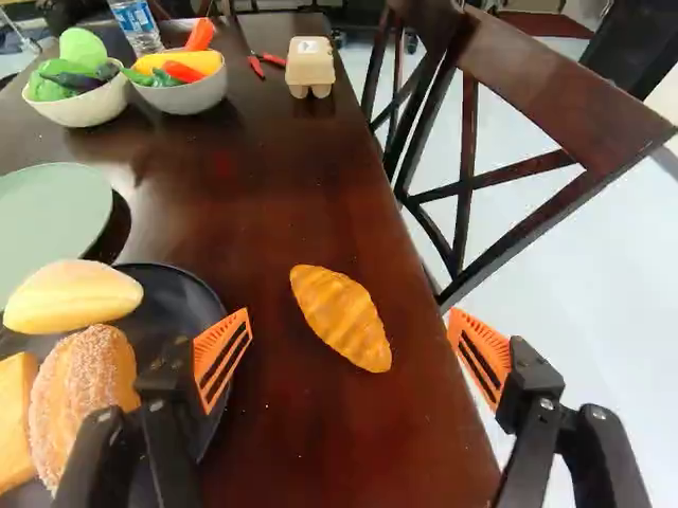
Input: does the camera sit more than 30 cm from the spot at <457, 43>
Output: yes
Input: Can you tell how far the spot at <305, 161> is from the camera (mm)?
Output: about 419 mm
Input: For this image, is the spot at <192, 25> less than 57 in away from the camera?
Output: yes
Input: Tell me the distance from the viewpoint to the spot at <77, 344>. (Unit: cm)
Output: about 20.0 cm
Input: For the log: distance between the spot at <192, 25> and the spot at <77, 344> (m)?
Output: about 0.920 m
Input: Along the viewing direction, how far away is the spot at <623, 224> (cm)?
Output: about 133.4 cm
